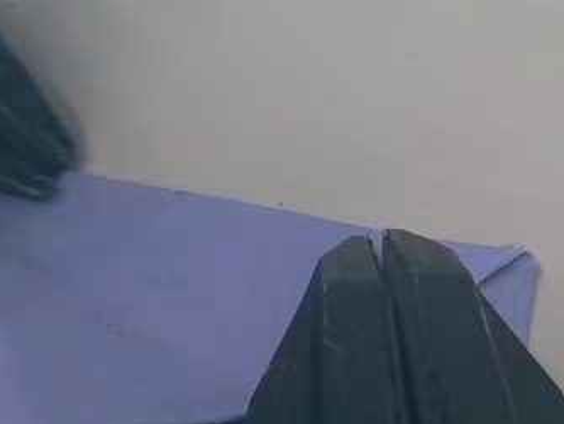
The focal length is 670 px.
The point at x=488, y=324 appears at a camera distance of 68 mm.
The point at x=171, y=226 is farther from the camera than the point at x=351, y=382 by 46 mm.
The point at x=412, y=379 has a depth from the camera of 66 mm.
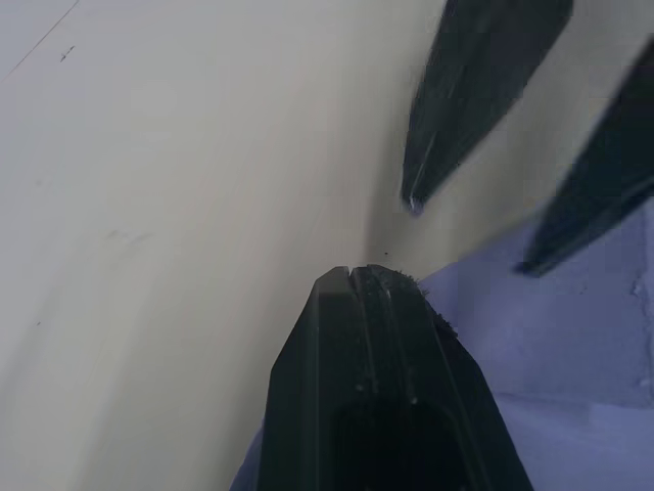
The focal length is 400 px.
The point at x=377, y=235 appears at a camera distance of 112 mm.
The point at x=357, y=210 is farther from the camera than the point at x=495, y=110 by 38 mm.
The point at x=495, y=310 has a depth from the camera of 83 mm.
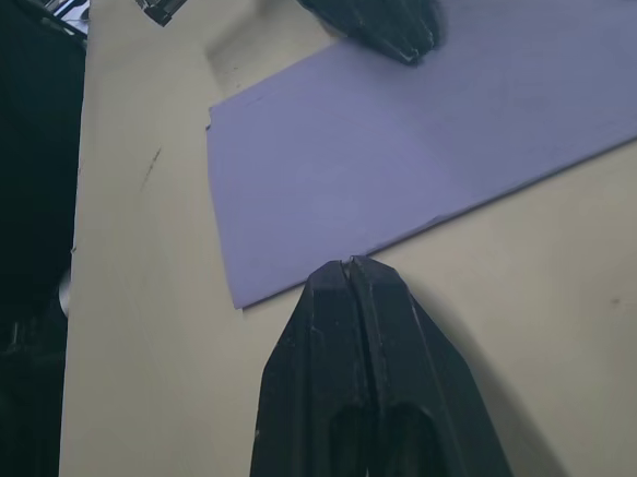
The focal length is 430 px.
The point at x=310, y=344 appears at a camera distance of 67 mm.
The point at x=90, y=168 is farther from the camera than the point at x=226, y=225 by 52 mm.
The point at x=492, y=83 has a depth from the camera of 108 mm.
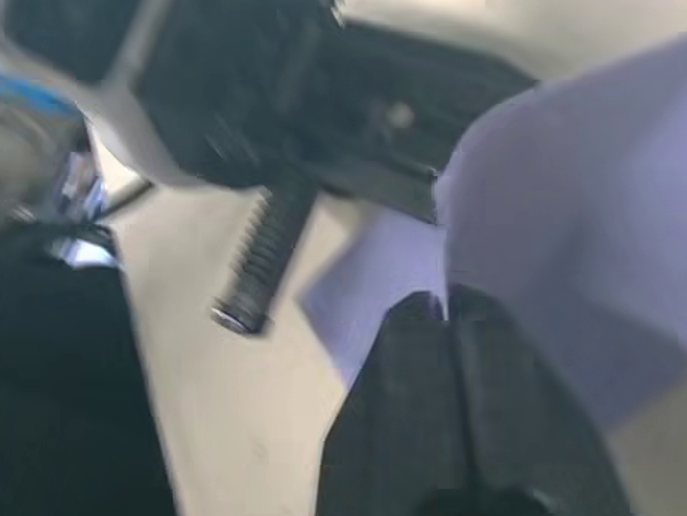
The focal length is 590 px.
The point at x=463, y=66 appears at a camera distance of 118 mm.
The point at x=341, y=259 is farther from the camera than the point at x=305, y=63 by 43 mm.
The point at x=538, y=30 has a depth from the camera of 150 mm.
